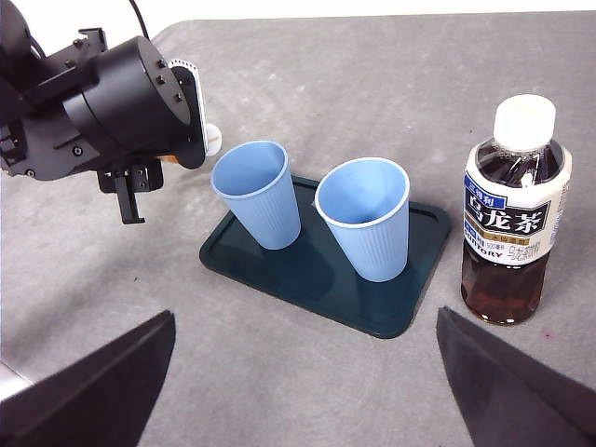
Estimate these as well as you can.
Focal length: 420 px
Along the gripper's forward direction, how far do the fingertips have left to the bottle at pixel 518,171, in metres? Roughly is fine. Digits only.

0.14

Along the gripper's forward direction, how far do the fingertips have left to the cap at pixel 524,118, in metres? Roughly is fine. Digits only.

0.14

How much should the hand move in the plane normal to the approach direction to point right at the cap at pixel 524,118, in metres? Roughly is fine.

right: 0.12, then up: 0.04

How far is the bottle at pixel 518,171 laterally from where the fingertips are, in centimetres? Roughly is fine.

right: 13

